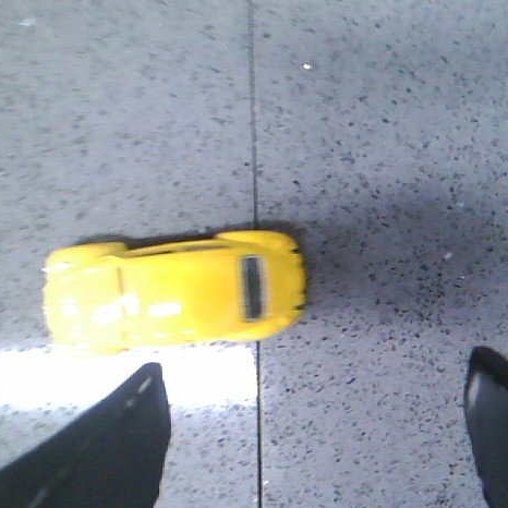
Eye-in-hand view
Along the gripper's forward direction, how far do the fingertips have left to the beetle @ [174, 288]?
about 8.6 cm
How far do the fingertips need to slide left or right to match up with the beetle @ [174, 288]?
left by 5.5 cm
